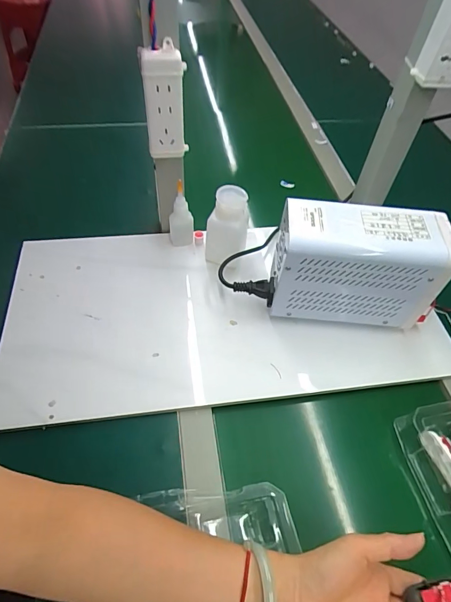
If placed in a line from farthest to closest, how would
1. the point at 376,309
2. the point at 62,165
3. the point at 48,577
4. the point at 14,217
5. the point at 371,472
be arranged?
1. the point at 14,217
2. the point at 62,165
3. the point at 371,472
4. the point at 376,309
5. the point at 48,577

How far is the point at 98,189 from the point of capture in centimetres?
97.0

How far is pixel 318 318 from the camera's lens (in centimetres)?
51.2

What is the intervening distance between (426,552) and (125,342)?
0.427 metres

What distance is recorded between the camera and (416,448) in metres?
0.431

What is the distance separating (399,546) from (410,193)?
0.521 meters

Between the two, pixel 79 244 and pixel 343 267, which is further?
pixel 79 244

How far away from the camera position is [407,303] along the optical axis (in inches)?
18.83

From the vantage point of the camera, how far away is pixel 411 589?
32.8 centimetres

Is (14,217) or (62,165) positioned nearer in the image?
(62,165)

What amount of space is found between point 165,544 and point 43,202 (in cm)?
97.0

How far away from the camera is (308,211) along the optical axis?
1.475 ft

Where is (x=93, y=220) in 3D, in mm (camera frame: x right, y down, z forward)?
(-365, -222, 1059)

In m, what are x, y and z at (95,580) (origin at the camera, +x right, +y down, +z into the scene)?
(-0.098, 0.212, 0.290)

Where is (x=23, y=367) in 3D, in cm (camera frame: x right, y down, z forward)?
(-24.7, 8.2, 46.7)

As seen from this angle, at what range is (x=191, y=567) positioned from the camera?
0.986ft

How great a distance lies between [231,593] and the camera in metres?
0.301

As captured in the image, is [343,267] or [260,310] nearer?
[343,267]

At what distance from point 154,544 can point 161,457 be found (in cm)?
12.0

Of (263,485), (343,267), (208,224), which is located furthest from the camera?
(208,224)

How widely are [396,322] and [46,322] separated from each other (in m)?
0.467

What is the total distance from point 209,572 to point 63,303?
381 millimetres

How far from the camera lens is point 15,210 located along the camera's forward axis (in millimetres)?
1057
